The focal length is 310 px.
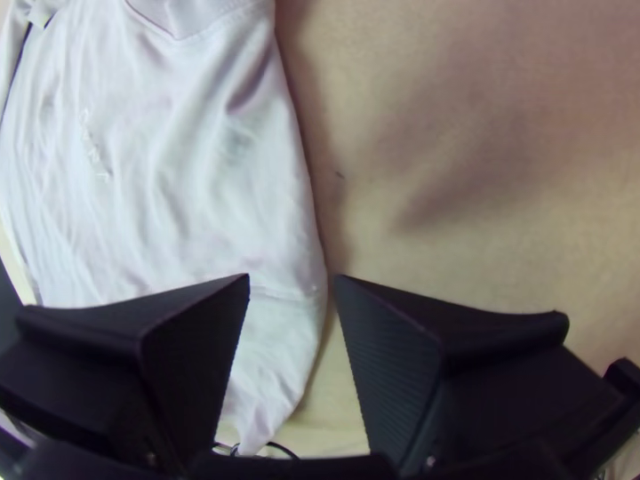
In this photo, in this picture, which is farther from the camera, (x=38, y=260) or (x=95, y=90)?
(x=38, y=260)

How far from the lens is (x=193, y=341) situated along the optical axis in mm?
63

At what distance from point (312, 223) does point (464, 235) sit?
0.210 ft

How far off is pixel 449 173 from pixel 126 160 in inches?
6.73

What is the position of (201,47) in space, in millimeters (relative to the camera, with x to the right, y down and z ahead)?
(-52, -85, 109)

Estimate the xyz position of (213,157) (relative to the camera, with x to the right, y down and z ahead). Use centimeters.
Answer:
(-4.8, -3.7, 12.8)

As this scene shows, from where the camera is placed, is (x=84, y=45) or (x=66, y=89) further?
(x=66, y=89)

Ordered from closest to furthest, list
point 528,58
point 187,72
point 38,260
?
point 528,58, point 187,72, point 38,260

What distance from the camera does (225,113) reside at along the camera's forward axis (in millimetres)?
116

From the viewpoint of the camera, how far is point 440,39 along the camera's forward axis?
0.276 feet

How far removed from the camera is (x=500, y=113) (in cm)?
8.9

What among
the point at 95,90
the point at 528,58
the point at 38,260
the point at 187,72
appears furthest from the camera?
the point at 38,260

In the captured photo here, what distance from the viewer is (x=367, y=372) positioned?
0.274 feet

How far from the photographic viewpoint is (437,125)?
0.325 ft

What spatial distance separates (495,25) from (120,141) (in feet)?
0.649

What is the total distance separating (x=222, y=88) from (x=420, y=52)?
82mm

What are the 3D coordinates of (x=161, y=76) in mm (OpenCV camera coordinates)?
(-78, -79, 120)

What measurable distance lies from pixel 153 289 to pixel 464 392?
0.211 metres

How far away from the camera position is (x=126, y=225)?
17.6 centimetres

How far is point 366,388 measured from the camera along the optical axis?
3.34 inches

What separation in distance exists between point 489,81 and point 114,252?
25.3 cm

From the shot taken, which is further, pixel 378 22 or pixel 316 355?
pixel 316 355

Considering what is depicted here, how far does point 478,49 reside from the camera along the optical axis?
81mm
